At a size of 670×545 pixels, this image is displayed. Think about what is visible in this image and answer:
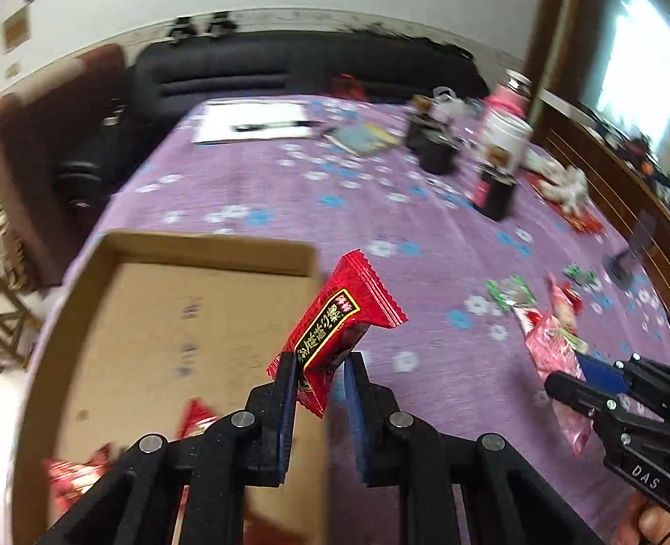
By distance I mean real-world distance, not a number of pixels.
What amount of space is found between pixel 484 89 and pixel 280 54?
1067 millimetres

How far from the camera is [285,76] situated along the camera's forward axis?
1147mm

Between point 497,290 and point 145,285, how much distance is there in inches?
13.30

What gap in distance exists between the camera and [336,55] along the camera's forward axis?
44.54 inches

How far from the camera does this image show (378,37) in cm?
116.1

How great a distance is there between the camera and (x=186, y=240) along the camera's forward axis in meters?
0.230

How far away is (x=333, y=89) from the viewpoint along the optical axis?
1131mm

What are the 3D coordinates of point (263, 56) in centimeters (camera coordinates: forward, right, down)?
(107.6, -30.1, -96.8)

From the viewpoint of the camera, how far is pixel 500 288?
0.927ft

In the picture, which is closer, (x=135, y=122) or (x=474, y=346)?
(x=474, y=346)

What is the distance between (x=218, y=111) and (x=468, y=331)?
1.788 ft

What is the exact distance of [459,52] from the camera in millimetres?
1200

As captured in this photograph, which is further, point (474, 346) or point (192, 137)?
point (192, 137)

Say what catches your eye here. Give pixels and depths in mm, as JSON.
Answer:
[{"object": "red snack packet", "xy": [341, 319], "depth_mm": 104}, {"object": "cardboard box", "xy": [205, 249], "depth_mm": 238}]

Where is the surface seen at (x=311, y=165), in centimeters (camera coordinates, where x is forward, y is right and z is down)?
(39.8, -3.1, -14.7)

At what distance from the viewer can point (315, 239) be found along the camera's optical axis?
0.982ft

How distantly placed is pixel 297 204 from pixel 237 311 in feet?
0.496

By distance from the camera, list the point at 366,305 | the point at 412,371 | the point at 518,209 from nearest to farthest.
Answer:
1. the point at 366,305
2. the point at 412,371
3. the point at 518,209
